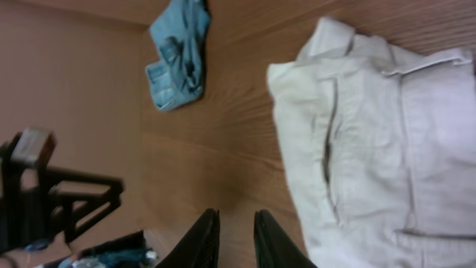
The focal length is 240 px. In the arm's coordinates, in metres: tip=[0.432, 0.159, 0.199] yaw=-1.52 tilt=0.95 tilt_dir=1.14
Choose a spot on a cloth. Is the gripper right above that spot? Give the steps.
Cloth: pixel (374, 112)
Going straight down, the gripper lands at: (415, 162)
Gap right in the image ≈ -0.022 m
Gap up in the image ≈ 0.049 m
Image right, in the arm's axes = (cos(yaw), sin(yaw)) = (cos(-1.52), sin(-1.52)) = (0.051, -0.999)
Image up, in the arm's axes = (-sin(yaw), cos(yaw)) = (0.999, 0.051)
Move = gap right · image right + gap up · image up = -0.022 · (0.051, -0.999) + 0.049 · (0.999, 0.051) = (0.048, 0.024) m
Target = tip + move = (0.432, 0.159) + (0.048, 0.024) = (0.480, 0.183) m
Distance to move = √(0.048² + 0.024²) = 0.054 m
Lined up (within 0.02 m)? 0.054 ≥ 0.02, so no
